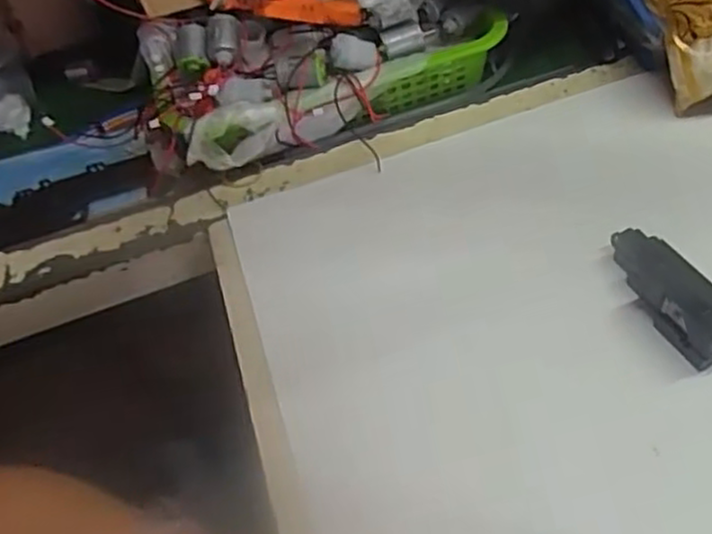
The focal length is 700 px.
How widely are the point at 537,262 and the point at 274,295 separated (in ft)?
0.562

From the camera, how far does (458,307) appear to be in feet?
1.485

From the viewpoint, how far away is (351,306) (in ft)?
1.529

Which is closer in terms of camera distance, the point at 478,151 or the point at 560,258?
the point at 560,258

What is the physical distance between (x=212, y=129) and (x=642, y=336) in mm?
311

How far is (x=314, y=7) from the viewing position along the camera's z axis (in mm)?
510

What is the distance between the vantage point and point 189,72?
0.522m

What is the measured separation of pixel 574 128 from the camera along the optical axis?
503mm

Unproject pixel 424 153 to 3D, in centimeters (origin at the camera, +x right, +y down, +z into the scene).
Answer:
(5.2, -8.5, 51.5)

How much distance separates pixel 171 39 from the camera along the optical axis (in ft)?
1.748

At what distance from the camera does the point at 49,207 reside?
548 mm

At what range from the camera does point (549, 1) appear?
548 mm

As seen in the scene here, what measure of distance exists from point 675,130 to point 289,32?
0.300m

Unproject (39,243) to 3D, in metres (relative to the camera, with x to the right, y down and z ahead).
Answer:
(-0.210, -0.020, 0.527)

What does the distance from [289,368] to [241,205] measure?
0.127 meters

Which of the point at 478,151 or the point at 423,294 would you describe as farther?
the point at 478,151

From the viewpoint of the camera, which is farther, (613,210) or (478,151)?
(478,151)

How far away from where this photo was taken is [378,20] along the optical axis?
50.8cm

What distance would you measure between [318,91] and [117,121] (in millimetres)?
184

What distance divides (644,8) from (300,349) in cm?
34.5

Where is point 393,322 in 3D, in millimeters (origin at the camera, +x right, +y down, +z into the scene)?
(26, 34, 457)
